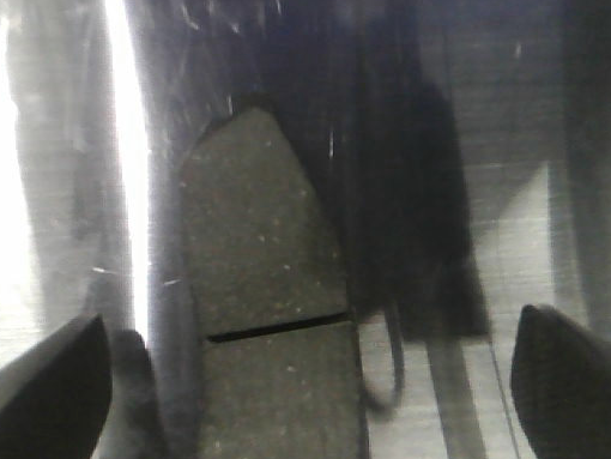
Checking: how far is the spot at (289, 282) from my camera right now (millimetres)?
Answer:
135 mm or so.
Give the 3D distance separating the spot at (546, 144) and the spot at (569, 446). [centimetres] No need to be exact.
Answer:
It comes to 8 cm.
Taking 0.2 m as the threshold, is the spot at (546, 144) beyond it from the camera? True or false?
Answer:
false
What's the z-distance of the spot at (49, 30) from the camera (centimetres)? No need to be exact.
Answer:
The depth is 14 cm.
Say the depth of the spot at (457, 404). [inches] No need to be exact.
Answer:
Estimated at 6 in.
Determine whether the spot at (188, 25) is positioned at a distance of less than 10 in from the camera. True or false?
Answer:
true
